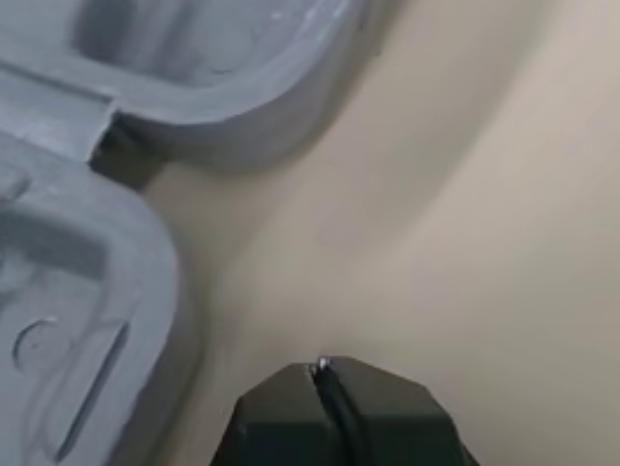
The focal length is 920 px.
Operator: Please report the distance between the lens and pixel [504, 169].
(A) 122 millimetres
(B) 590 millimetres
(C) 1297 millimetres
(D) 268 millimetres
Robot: A
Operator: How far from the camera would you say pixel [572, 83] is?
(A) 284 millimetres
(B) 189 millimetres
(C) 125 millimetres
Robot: C
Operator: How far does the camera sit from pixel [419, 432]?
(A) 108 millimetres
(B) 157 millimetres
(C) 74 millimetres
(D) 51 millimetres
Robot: C
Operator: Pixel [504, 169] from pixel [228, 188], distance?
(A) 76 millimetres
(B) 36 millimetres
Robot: B
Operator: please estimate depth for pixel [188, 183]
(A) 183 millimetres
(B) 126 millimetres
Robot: B
